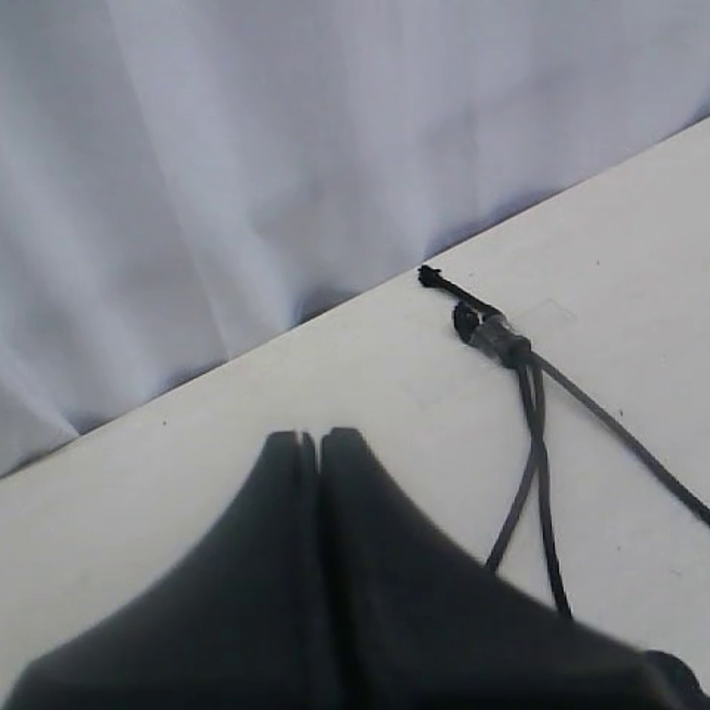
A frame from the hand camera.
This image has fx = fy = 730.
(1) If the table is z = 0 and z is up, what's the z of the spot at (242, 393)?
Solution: roughly 0.0 cm
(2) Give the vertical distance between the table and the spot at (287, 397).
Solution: roughly 0.0 cm
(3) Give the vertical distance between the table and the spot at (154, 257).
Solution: roughly 12.4 cm
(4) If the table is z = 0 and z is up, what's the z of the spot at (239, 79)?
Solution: roughly 22.0 cm
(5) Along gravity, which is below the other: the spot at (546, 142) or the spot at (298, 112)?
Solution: the spot at (546, 142)
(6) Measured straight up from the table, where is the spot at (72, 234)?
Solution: roughly 16.6 cm
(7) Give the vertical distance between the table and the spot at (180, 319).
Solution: roughly 6.2 cm
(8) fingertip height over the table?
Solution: roughly 31.2 cm
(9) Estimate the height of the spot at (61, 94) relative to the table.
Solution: roughly 25.3 cm
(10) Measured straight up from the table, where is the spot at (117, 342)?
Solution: roughly 6.7 cm
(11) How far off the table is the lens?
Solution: roughly 41.6 cm
